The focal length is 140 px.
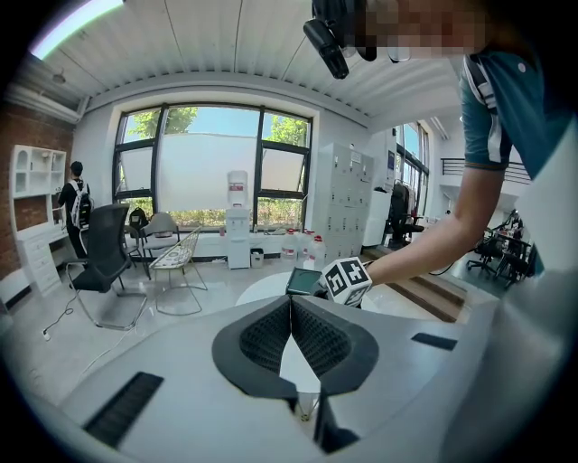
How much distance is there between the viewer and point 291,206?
2.923m

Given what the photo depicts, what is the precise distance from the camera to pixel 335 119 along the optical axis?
7.739 feet

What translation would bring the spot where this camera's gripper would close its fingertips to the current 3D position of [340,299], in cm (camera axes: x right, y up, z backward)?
(9.1, -8.3, -12.4)

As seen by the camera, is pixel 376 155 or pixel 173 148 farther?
pixel 376 155

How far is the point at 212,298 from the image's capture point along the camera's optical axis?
1.329 m

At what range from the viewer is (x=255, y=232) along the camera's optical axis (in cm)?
251.9

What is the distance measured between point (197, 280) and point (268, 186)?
2073mm

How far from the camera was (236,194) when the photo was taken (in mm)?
1834

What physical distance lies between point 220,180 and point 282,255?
6.007 feet

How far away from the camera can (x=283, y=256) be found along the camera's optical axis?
8.030 feet

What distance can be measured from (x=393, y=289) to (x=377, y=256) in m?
0.841

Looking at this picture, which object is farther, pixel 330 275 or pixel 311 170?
pixel 311 170

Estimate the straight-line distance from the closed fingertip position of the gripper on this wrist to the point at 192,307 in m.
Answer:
1.636

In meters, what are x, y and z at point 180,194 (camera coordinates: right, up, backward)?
(-2.072, 0.643, -2.123)

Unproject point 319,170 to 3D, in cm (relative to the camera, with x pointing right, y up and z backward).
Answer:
(55.8, 109.9, -240.4)

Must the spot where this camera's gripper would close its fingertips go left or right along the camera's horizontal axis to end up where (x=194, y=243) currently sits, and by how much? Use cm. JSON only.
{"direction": "left", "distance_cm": 99.1}

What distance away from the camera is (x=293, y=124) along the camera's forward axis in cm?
244.8

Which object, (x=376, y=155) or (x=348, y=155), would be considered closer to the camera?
(x=348, y=155)

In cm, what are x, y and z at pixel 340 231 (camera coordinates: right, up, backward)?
(93.5, -5.9, -242.2)

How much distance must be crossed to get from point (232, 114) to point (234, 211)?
2008mm

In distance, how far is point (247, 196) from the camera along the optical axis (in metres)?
1.947

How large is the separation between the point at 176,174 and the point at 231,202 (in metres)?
1.436

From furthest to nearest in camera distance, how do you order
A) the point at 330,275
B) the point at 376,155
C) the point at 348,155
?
1. the point at 376,155
2. the point at 348,155
3. the point at 330,275

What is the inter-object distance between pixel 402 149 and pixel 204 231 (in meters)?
6.442

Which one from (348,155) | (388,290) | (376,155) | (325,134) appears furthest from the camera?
(376,155)

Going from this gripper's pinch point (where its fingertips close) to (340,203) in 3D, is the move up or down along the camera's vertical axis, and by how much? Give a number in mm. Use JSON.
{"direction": "up", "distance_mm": 493}

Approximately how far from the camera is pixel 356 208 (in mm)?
2423
